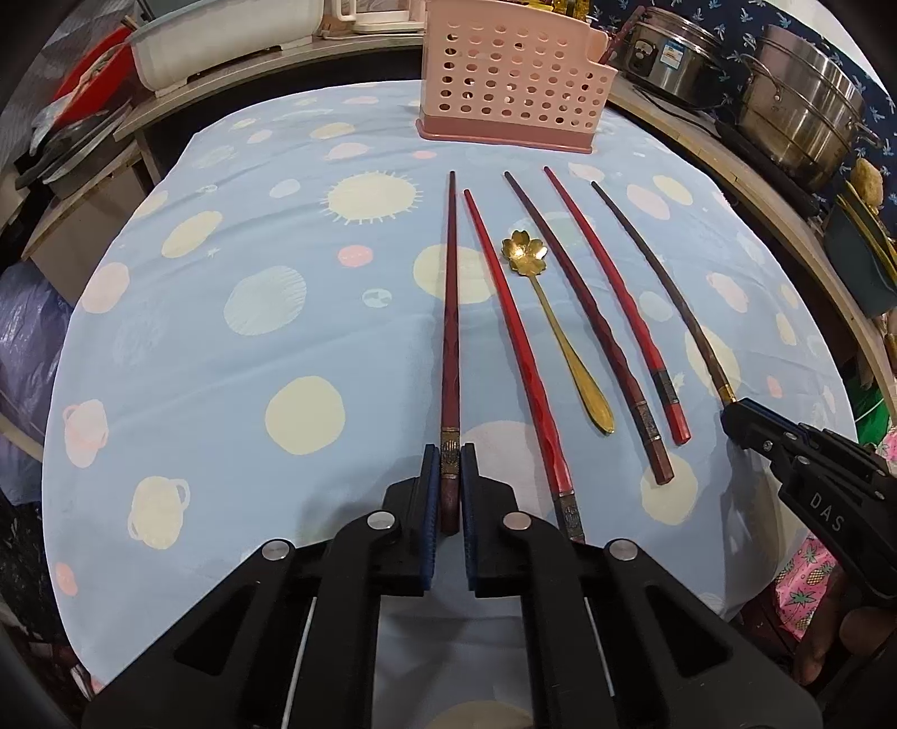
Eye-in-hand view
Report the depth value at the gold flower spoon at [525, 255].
approx. 18.4 centimeters
